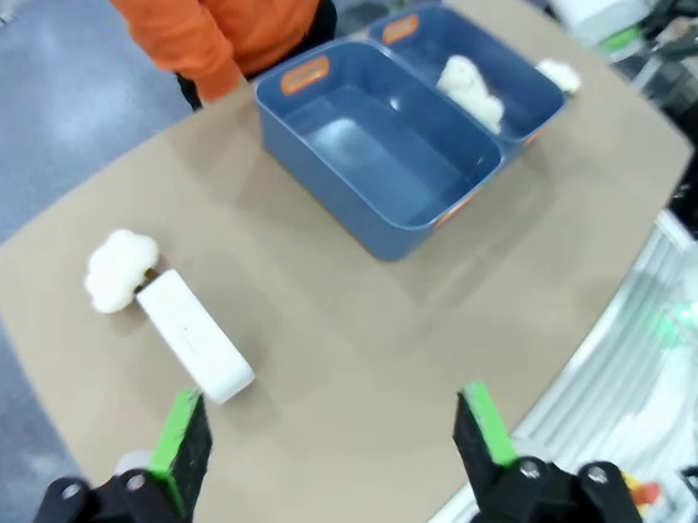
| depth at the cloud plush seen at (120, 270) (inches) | 17.4 |
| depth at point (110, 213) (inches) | 20.3 |
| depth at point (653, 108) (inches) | 31.2 |
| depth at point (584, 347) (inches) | 26.9 |
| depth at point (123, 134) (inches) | 66.8 |
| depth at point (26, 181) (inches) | 61.4 |
